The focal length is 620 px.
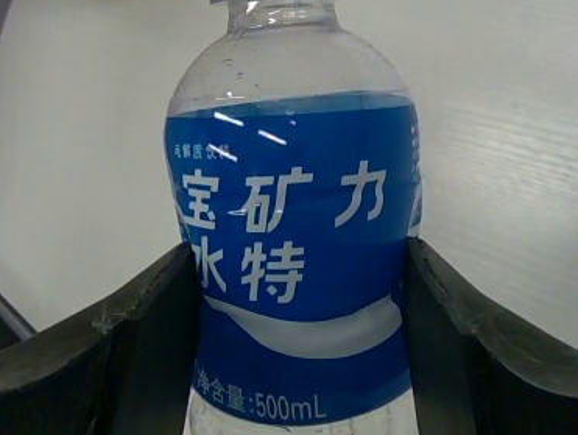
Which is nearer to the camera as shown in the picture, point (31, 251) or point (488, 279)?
point (488, 279)

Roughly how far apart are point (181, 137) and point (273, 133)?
22mm

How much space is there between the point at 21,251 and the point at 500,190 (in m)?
0.429

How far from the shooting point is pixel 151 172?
44.9cm

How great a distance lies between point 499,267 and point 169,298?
199 millimetres

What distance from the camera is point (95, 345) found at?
0.291 feet

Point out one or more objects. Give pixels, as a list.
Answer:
- clear white-capped bottle [292, 265]

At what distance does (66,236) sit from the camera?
50.8 centimetres

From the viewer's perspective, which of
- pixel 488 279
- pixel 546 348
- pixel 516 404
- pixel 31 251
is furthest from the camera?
pixel 31 251

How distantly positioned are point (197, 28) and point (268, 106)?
0.347 metres

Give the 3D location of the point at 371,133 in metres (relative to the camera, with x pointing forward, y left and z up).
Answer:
(0.123, -0.017, 0.017)

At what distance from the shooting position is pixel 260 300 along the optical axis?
12.6cm

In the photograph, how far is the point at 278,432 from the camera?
0.438ft

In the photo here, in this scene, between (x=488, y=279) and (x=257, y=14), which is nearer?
(x=257, y=14)

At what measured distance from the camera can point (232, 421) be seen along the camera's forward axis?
0.138 meters

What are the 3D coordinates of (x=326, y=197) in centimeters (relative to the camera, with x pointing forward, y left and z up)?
(12.0, -0.7, 0.4)

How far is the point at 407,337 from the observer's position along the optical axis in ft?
0.471

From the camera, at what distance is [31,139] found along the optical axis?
571mm
